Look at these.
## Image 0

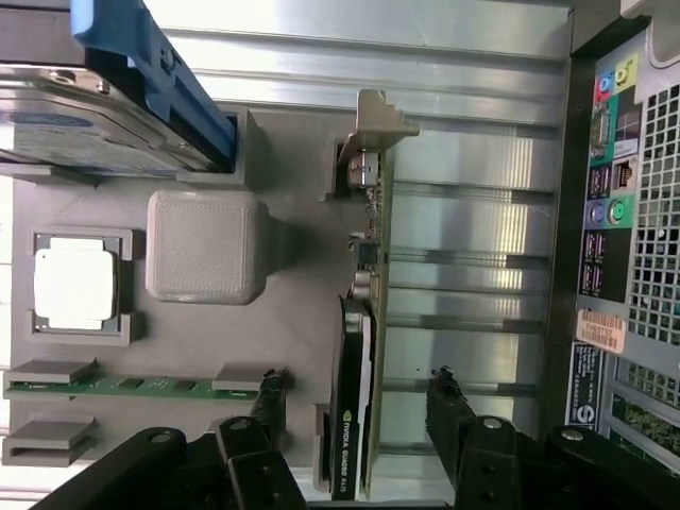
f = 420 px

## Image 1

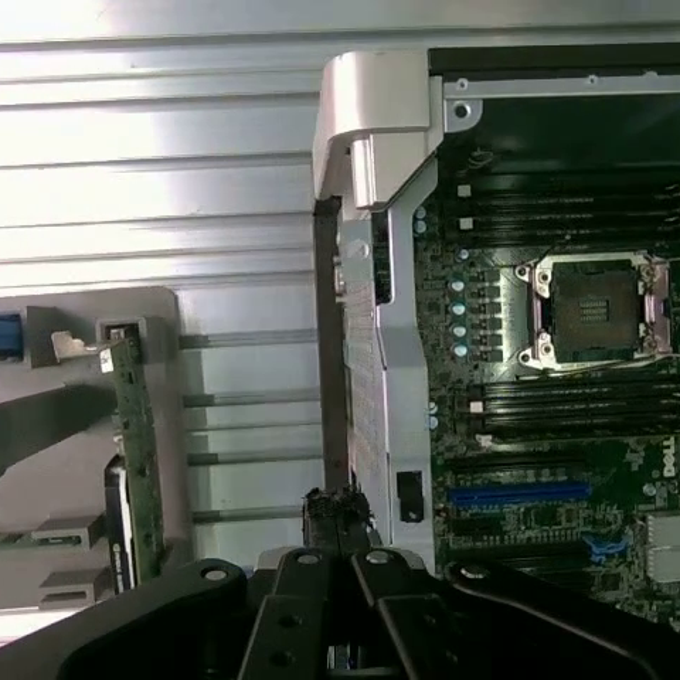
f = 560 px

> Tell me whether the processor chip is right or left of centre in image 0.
left
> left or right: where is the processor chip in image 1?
right
